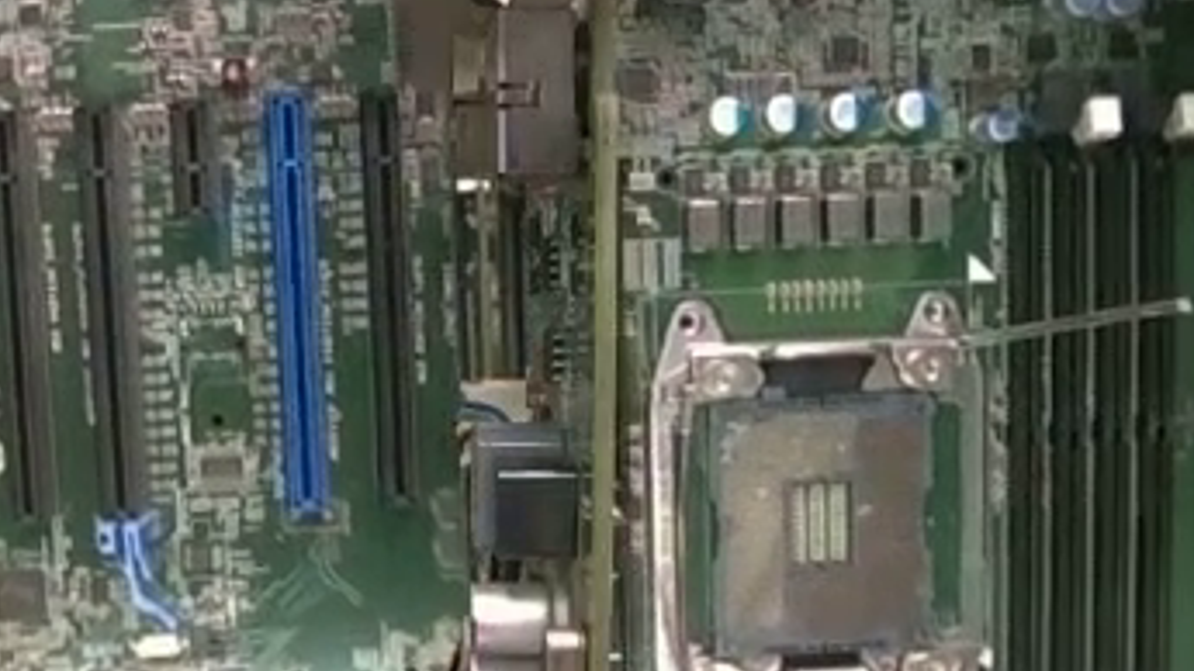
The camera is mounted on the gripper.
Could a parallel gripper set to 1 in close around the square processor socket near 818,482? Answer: no
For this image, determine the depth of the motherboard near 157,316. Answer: around 11.9 in
